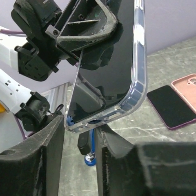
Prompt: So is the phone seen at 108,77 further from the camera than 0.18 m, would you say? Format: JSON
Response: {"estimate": false}

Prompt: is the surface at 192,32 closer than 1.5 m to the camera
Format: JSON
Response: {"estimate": true}

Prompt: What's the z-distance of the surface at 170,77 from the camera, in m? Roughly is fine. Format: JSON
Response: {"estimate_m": 0.56}

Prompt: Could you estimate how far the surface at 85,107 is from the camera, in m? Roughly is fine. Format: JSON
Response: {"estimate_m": 0.12}

